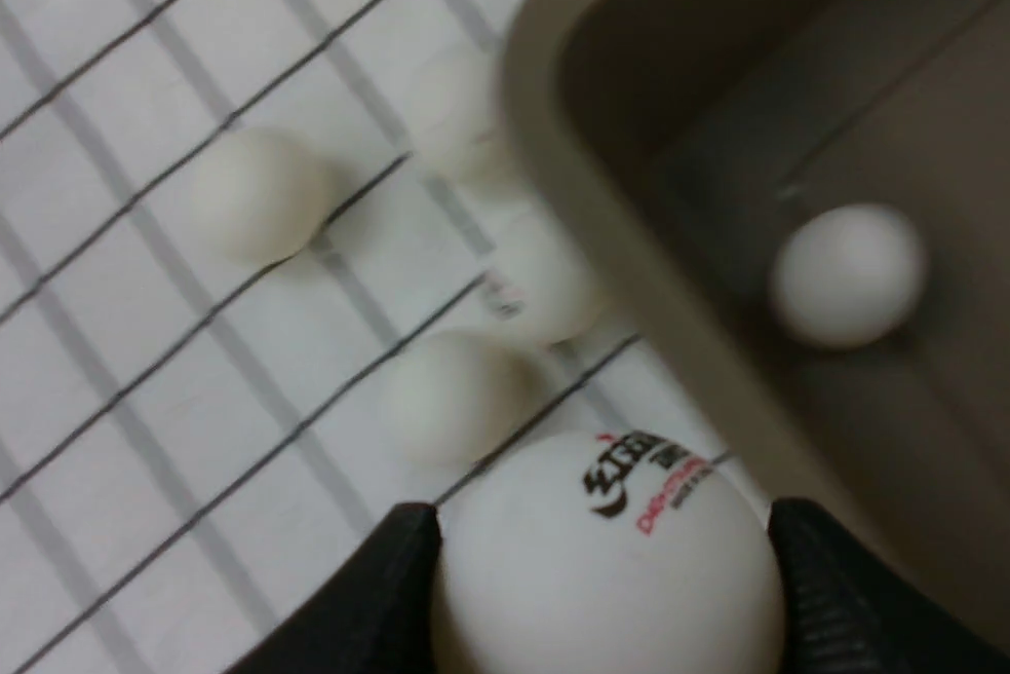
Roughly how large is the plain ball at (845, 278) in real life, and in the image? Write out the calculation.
Physical size ~ 4.4 cm
Opposite edges: (782, 321), (916, 231)
Size in pixels = sqrt((916 - 782)**2 + (321 - 231)**2) = 161 px
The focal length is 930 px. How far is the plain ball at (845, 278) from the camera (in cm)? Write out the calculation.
Depth = focal length * physical size / size in pixels = 930 * 4.4 / 161 = 25.4 cm
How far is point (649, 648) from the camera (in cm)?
9.5
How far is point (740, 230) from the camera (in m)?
0.291
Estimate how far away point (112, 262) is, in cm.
30.7
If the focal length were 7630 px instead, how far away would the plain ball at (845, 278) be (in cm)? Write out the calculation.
Depth = focal length * physical size / size in pixels = 7630 * 4.4 / 161 = 208.5 cm
